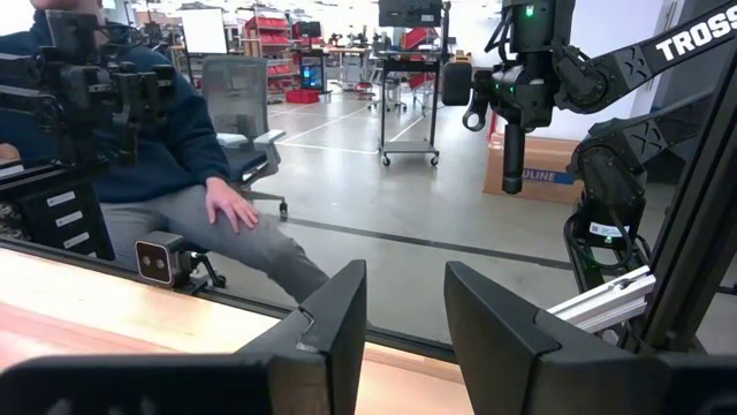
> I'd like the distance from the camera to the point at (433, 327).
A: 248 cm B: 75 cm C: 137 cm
C
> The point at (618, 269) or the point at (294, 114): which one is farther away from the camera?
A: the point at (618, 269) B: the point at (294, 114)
B
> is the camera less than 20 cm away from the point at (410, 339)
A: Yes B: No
B
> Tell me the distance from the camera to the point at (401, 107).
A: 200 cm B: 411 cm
B
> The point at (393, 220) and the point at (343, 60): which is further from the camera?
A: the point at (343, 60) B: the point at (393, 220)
A
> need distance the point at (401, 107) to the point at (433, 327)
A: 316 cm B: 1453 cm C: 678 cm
A
